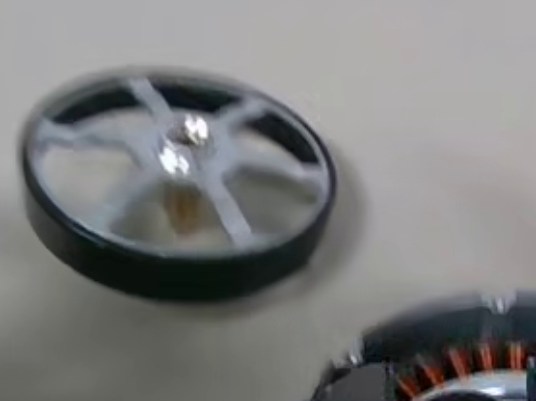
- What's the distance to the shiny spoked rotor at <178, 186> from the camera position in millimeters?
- 199 mm
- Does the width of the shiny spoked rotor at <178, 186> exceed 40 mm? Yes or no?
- yes
